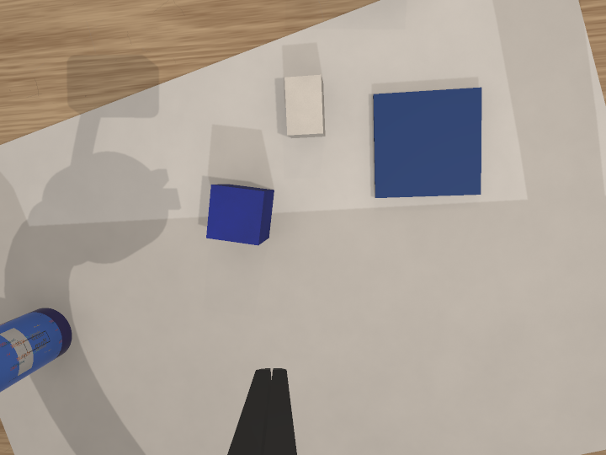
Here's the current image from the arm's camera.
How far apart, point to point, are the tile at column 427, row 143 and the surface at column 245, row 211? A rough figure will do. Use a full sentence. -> Taking depth into account, the tile at column 427, row 143 and the surface at column 245, row 211 are 167 mm apart.
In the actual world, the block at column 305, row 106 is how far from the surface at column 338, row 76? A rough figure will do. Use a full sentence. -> Between the block at column 305, row 106 and the surface at column 338, row 76, the distance is 49 mm.
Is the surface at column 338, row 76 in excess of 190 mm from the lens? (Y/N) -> Y
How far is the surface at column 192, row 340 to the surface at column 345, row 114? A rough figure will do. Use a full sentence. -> The distance separating the surface at column 192, row 340 and the surface at column 345, row 114 is roughly 264 mm.
